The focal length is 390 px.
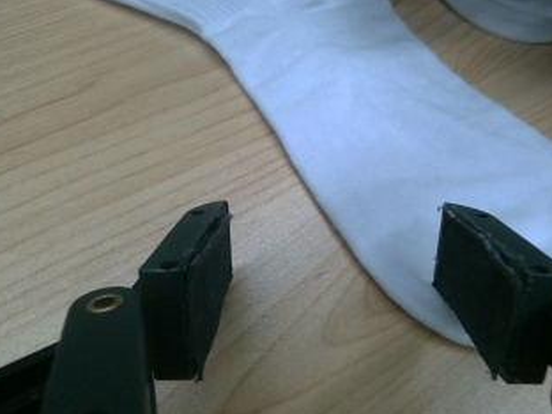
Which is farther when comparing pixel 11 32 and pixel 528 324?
pixel 11 32

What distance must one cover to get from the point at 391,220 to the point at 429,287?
2.3 centimetres

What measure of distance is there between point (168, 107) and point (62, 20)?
0.248 ft

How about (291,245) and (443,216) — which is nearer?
(443,216)

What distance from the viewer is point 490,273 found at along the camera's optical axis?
7.2 centimetres

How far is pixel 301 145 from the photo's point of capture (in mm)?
133

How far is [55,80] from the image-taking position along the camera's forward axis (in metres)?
0.15

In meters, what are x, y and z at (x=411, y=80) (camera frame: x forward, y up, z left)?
(0.151, 0.051, -0.054)

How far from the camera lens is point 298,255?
115 millimetres

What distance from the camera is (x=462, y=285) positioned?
0.08 m

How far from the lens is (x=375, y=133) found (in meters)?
0.14

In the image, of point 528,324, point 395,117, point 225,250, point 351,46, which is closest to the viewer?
point 528,324

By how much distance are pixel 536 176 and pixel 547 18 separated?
104 mm

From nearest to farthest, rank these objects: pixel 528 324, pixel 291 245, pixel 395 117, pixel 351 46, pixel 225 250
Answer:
1. pixel 528 324
2. pixel 225 250
3. pixel 291 245
4. pixel 395 117
5. pixel 351 46

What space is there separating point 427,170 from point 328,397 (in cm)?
7.9

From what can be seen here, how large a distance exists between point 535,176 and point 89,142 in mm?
155

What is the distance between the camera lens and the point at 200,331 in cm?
7.2

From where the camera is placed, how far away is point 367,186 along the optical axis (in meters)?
0.12

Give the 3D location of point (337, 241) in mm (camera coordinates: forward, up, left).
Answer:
(117, -11, -19)

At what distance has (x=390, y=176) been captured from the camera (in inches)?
5.00

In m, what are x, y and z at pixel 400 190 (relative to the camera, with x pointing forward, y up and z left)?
(0.124, 0.006, -0.041)

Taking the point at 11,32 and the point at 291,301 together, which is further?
the point at 11,32

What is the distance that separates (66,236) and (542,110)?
178mm
